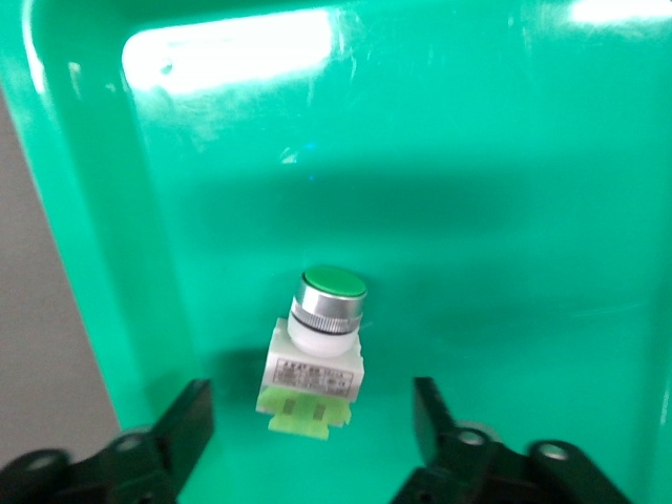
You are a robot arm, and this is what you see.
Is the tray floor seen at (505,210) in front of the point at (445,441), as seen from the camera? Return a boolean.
false
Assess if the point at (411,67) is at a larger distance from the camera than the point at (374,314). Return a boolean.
false
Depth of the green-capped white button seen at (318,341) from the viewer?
Depth: 15.0cm.
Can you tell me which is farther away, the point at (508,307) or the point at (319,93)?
Probably the point at (508,307).
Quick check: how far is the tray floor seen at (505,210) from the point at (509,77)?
Roughly 5.0cm in a straight line.
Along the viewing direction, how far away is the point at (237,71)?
Approximately 14.6cm.
